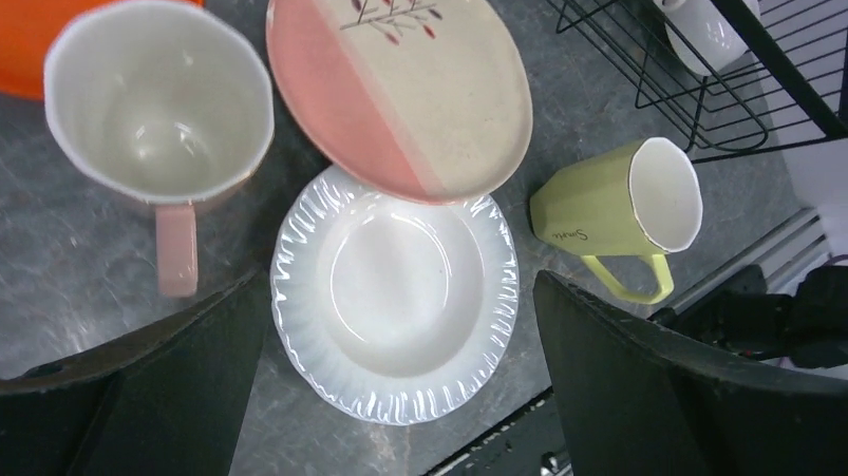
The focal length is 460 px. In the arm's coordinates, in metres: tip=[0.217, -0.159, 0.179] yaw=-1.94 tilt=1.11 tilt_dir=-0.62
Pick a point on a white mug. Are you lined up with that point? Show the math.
White mug: at (158, 88)
Spot straight below the gripper: (299, 290)
Offset right in the image ~ -0.081 m
Offset up in the image ~ 0.102 m
Image right, in the arm's axes = (cos(yaw), sin(yaw)) = (cos(-1.94), sin(-1.94)) = (-0.361, -0.933)
Image up, in the arm's axes = (-sin(yaw), cos(yaw)) = (0.933, -0.361)
Move = offset right * image right + offset up * image up = -0.081 * (-0.361, -0.933) + 0.102 * (0.933, -0.361) = (0.124, 0.039) m
Goal = tip + move = (0.217, -0.159) + (0.124, 0.039) = (0.341, -0.120) m
Length of the move = sqrt(0.124**2 + 0.039**2) = 0.130 m
Lined up (within 0.02 m)? 0.130 >= 0.02, so no
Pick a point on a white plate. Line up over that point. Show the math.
White plate: at (395, 270)
Spot straight below the gripper: (299, 290)
Offset right in the image ~ 0.075 m
Offset up in the image ~ 0.015 m
Image right, in the arm's axes = (cos(yaw), sin(yaw)) = (cos(-1.94), sin(-1.94)) = (-0.361, -0.933)
Image up, in the arm's axes = (-sin(yaw), cos(yaw)) = (0.933, -0.361)
Move = offset right * image right + offset up * image up = 0.075 * (-0.361, -0.933) + 0.015 * (0.933, -0.361) = (-0.013, -0.075) m
Goal = tip + move = (0.217, -0.159) + (-0.013, -0.075) = (0.204, -0.234) m
Length of the move = sqrt((-0.013)**2 + (-0.075)**2) = 0.076 m
Lined up already (within 0.02 m)? 0.076 >= 0.02, so no
